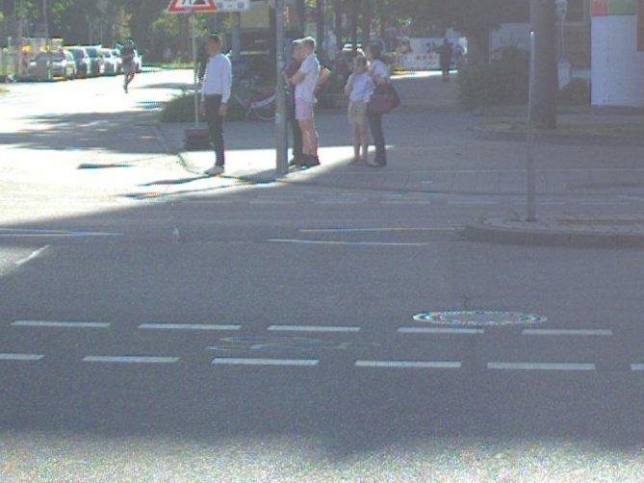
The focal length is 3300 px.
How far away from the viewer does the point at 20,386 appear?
15330 mm

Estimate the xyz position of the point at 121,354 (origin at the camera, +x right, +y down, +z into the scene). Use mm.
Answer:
(-1007, 567, 16750)

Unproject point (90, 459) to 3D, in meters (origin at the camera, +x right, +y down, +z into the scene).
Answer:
(-0.88, 0.83, 12.71)

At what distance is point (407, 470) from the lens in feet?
40.9

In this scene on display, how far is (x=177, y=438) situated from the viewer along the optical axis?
527 inches

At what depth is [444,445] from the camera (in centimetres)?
1323

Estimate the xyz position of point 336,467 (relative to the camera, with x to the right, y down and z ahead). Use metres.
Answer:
(0.06, 0.85, 12.52)

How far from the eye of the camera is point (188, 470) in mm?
12484

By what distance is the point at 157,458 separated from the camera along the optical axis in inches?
503

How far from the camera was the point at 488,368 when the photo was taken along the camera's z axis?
16.4 m

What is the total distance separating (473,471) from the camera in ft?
40.7

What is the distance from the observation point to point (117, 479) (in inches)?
475
